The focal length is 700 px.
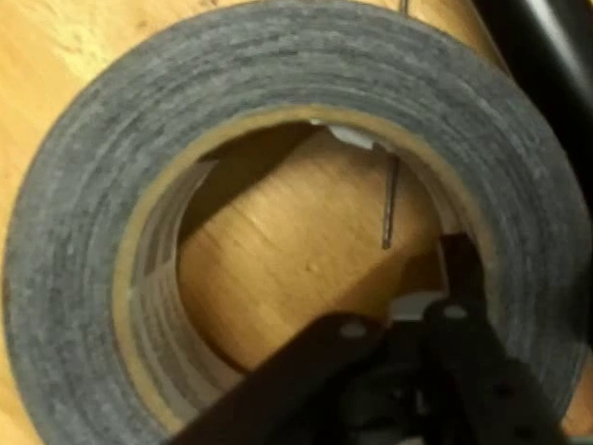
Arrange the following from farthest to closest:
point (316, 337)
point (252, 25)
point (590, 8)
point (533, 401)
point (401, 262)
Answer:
point (401, 262) → point (590, 8) → point (252, 25) → point (316, 337) → point (533, 401)

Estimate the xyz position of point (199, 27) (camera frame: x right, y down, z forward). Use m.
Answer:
(-0.020, -0.041, 0.151)

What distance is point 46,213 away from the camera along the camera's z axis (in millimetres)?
158

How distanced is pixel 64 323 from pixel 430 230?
4.14 inches

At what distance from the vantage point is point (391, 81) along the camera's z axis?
15.2cm

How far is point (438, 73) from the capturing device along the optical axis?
0.152m

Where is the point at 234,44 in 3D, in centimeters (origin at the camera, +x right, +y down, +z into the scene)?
(-1.3, -3.8, 15.1)

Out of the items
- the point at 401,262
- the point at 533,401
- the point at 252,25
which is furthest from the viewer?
the point at 401,262

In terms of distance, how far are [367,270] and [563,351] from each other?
68mm

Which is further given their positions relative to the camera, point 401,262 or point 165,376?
point 401,262

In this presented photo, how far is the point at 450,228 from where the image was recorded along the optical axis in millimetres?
195

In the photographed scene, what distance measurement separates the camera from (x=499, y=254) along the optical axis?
0.160m

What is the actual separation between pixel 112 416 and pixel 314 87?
0.283 ft

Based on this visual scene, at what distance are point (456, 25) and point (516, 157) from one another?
0.229 ft

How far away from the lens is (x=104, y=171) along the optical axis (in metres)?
0.156

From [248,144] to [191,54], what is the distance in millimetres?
63

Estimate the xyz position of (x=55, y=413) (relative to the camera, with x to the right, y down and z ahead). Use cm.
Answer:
(-5.2, 4.2, 16.6)

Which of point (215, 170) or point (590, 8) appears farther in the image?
point (215, 170)

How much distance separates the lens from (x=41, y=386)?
0.541 ft

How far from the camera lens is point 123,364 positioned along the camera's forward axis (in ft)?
0.543

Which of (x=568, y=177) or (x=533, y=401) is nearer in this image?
(x=533, y=401)

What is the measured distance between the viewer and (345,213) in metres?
0.213
